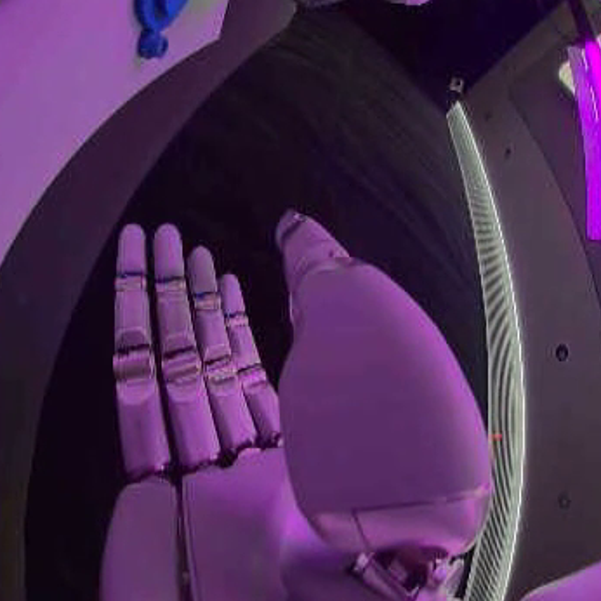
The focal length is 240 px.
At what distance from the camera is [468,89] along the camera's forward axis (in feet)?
5.444

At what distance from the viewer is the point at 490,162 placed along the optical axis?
4.915ft

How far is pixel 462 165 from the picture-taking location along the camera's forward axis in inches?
70.31

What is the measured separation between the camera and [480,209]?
5.271 feet

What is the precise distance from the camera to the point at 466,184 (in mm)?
1747

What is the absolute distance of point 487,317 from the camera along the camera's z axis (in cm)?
144.7

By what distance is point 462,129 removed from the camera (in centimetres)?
178.6

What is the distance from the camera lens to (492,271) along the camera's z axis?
1.464 m

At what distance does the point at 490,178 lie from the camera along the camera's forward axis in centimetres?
150.9
